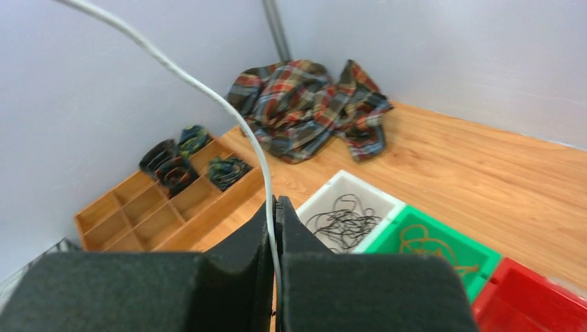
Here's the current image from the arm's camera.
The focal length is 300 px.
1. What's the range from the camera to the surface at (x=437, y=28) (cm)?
around 52.5 centimeters
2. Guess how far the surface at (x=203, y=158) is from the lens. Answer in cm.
around 69.6 centimeters
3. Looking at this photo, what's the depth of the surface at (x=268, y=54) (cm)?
around 85.4 centimeters
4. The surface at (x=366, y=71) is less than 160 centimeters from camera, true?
yep
